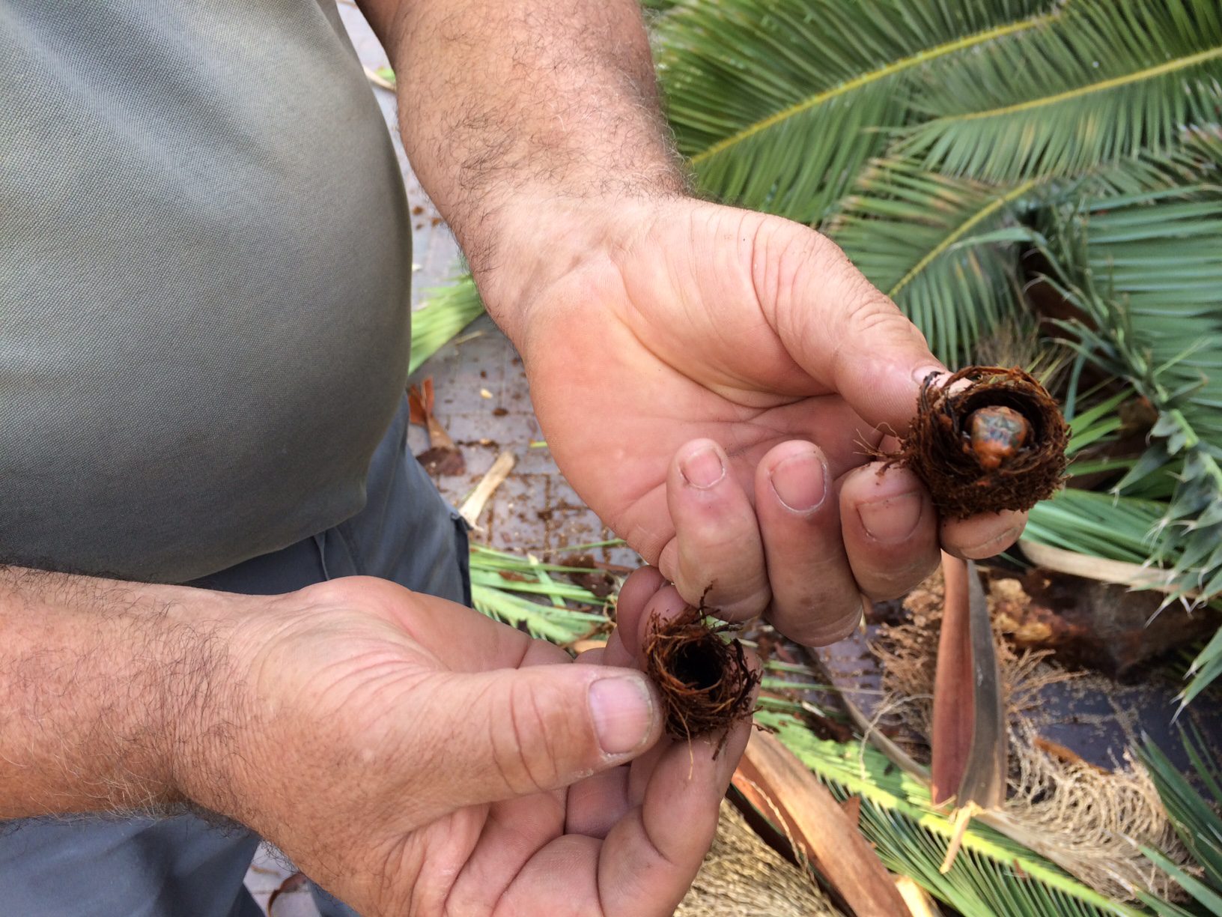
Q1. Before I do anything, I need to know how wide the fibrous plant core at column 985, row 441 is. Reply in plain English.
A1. roughly 42 mm

